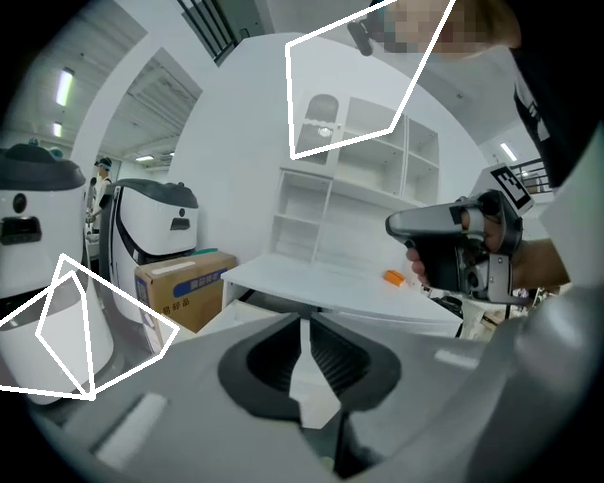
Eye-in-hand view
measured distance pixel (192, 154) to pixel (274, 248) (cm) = 119.1
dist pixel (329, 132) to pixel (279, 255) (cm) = 78.8
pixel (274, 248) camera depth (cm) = 92.5
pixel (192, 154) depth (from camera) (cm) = 98.4
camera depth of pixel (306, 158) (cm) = 70.2
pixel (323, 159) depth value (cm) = 69.5
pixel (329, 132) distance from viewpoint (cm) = 67.6
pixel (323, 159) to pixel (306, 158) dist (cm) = 9.1
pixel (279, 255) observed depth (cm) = 88.5
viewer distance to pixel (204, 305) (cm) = 64.9
